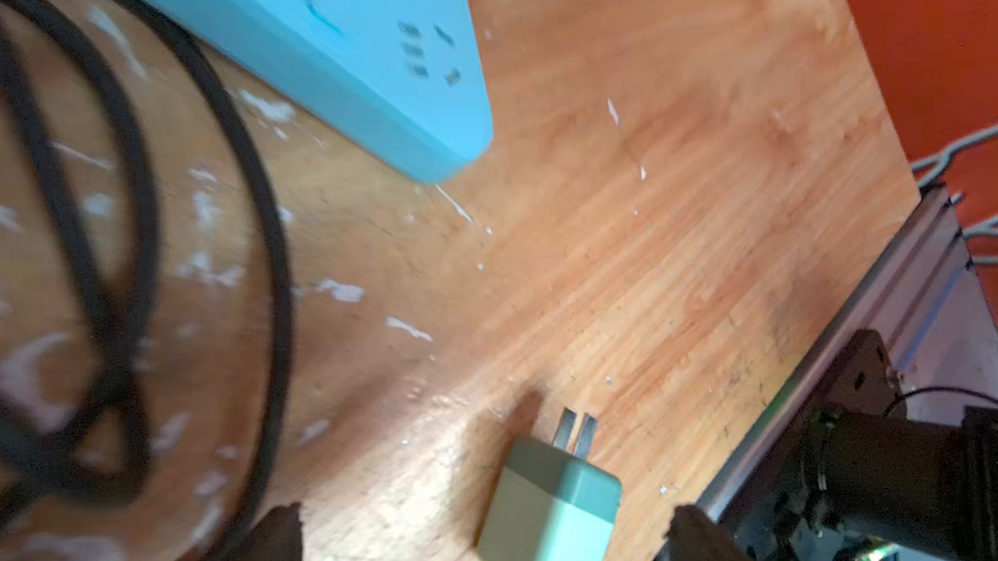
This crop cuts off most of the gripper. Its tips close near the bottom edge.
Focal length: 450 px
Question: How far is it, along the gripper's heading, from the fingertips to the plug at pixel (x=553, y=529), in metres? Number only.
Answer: 0.033

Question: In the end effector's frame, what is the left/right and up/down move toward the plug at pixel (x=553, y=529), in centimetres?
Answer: 2.4 right and 4.7 down

